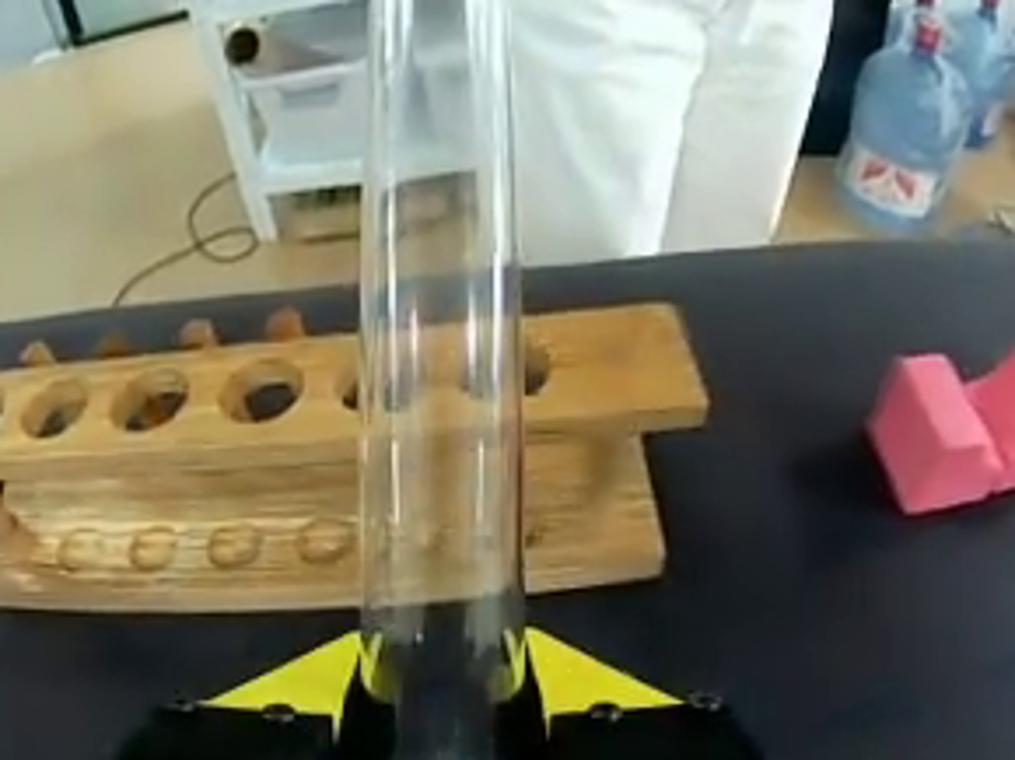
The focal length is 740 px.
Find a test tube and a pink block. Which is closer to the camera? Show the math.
Test tube: at (435, 362), depth ≈ 9.9 cm
Pink block: at (925, 432), depth ≈ 21.2 cm
Compare the depths: 9.9 < 21.2
Closer to the camera: test tube
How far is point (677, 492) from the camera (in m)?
0.245
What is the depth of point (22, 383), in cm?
18.7
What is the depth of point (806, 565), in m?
0.220
